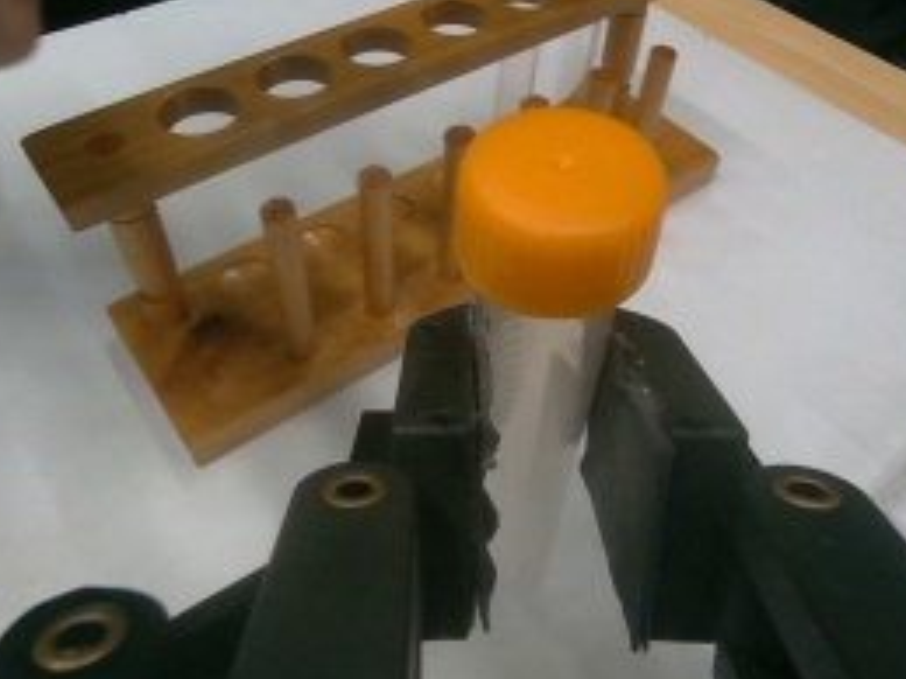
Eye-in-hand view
- the smooth orange-capped tube breadth: 1.6 centimeters.
- depth of the smooth orange-capped tube: 6.0 centimeters.
